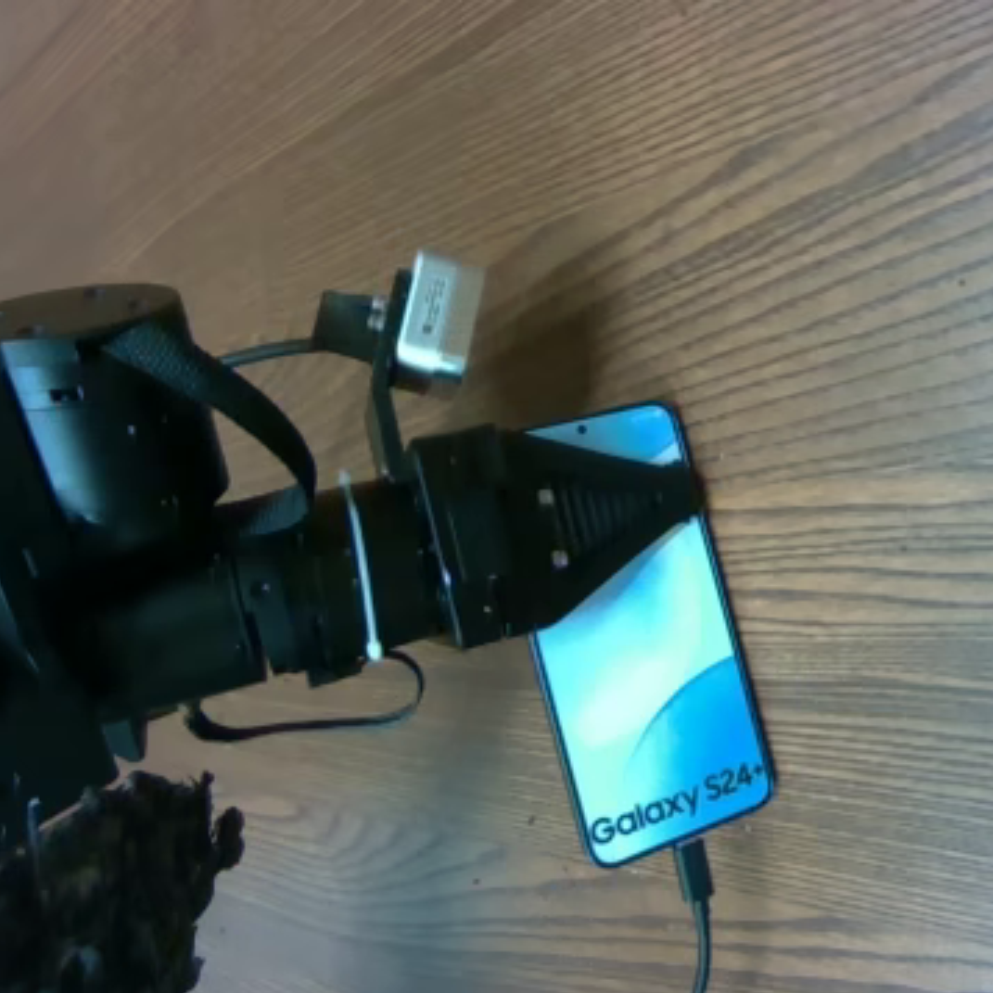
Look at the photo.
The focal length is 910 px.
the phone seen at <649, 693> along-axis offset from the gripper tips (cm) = 20.2
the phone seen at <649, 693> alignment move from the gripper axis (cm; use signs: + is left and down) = -0.5, 13.4
